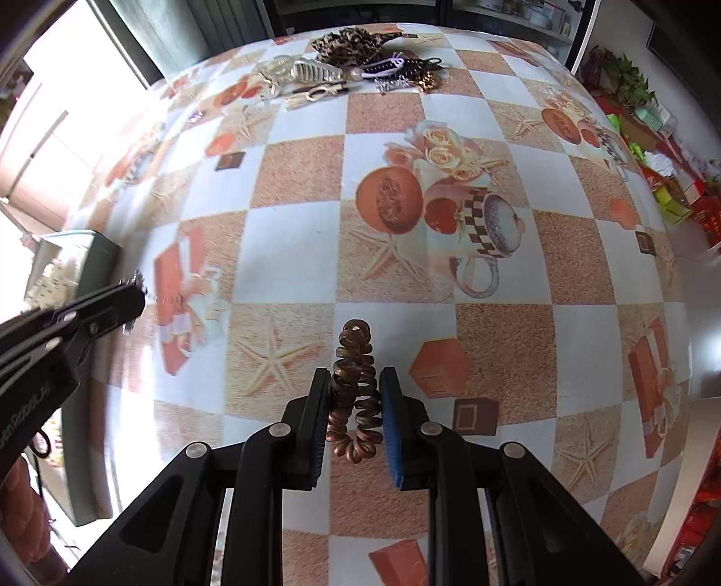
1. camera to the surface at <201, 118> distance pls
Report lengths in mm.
Approximately 220 mm.
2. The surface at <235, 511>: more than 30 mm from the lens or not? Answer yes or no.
Yes.
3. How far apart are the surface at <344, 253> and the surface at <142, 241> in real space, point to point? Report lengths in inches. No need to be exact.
Approximately 7 in.
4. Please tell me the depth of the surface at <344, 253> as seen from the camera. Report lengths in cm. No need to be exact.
Approximately 16 cm.
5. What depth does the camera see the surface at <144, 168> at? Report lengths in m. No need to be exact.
Approximately 0.21 m.
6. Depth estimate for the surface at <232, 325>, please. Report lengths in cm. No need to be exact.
Approximately 15 cm.
